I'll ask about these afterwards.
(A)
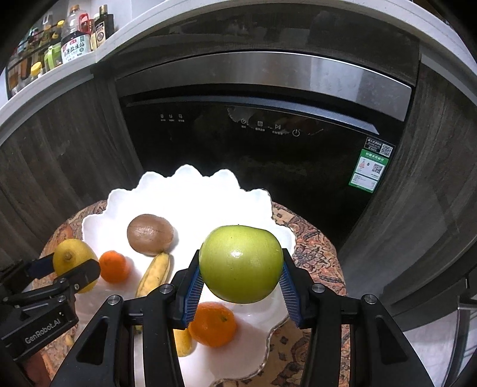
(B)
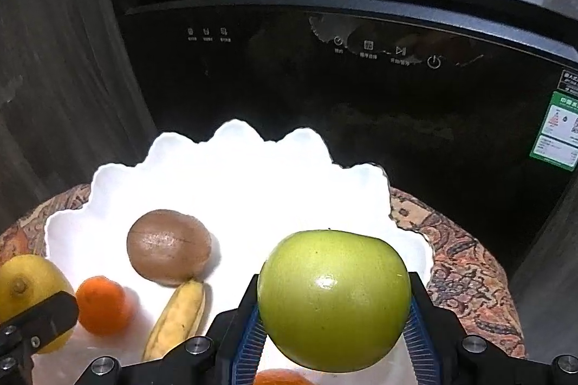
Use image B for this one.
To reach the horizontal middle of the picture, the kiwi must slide right.
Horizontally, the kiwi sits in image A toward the left.
